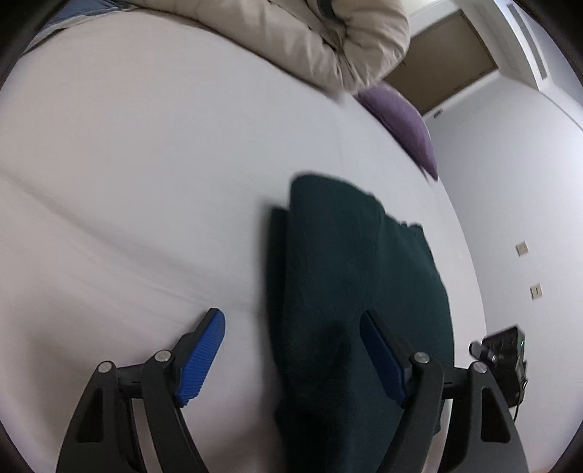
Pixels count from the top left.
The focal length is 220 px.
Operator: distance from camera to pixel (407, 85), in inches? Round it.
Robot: 70 in
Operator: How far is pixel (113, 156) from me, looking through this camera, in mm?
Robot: 106 mm
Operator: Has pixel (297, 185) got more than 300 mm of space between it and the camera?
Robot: no
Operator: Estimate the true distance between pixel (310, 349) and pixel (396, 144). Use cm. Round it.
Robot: 71 cm
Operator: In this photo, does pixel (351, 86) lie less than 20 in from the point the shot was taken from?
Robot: yes
